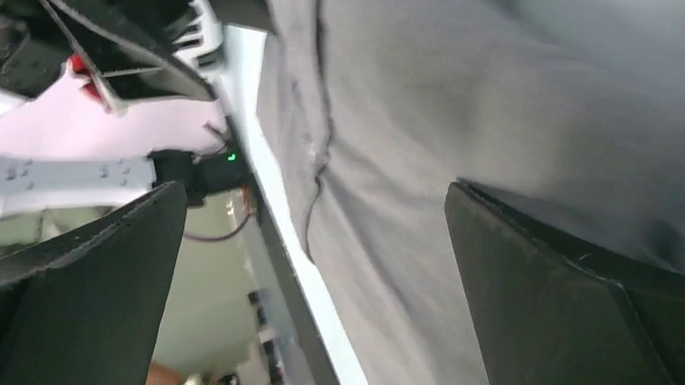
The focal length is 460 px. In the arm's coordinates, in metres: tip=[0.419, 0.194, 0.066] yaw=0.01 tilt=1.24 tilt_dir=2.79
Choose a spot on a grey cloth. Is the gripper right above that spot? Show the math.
Grey cloth: at (432, 145)
Going straight down, the gripper lands at: (418, 157)
Gap right in the image ≈ 0.006 m
Gap up in the image ≈ 0.009 m
Image right, in the arm's axes = (cos(yaw), sin(yaw)) = (cos(0.01), sin(0.01)) = (1.000, 0.010)
Image up, in the arm's axes = (-sin(yaw), cos(yaw)) = (-0.010, 1.000)
Move = gap right · image right + gap up · image up = 0.006 · (1.000, 0.010) + 0.009 · (-0.010, 1.000) = (0.006, 0.009) m
Goal = tip + move = (0.419, 0.194) + (0.006, 0.009) = (0.425, 0.203) m
Distance to move = √(0.006² + 0.009²) = 0.011 m
Lined up (within 0.02 m)? 0.011 < 0.02, so yes
